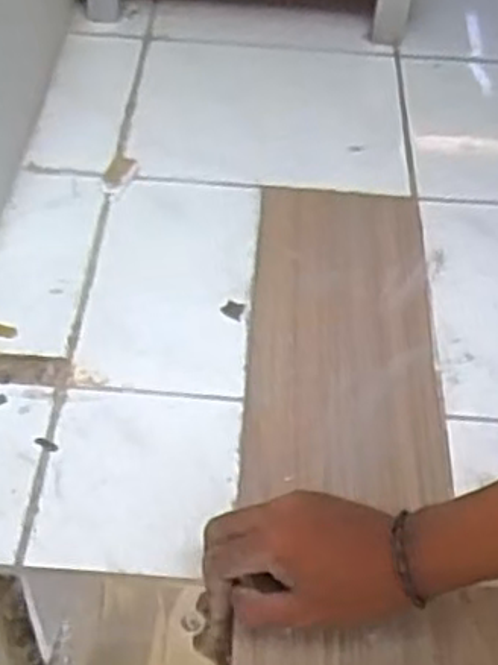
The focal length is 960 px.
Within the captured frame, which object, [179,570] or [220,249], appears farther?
[220,249]

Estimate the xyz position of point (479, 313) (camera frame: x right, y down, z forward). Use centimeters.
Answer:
(19.6, -1.4, 84.4)

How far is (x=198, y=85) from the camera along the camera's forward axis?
1105 mm

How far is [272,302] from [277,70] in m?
0.41

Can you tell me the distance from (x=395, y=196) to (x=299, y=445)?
1.142 feet

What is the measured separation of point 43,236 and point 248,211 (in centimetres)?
19.7

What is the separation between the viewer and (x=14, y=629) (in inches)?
22.82

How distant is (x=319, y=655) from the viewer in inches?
23.02

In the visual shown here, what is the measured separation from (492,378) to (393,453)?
0.12 metres

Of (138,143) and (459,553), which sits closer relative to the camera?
(459,553)

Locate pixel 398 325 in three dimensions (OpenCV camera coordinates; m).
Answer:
(0.126, -0.004, 0.830)

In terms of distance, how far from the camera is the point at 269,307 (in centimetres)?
83.6

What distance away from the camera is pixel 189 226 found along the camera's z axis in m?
0.91

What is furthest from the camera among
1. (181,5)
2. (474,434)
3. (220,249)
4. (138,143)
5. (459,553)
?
(181,5)

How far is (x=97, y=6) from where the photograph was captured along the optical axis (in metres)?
1.20

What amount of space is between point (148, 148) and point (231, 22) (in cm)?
29.4

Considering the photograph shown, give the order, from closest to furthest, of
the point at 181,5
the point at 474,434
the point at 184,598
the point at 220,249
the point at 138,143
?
the point at 184,598 < the point at 474,434 < the point at 220,249 < the point at 138,143 < the point at 181,5

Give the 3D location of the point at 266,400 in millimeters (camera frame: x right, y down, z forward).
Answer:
(13, 54, 753)

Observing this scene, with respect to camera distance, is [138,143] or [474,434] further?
[138,143]

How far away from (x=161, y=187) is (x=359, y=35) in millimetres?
391

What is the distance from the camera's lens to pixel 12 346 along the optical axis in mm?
780

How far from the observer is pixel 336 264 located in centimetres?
88.1

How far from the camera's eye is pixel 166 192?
3.109 feet
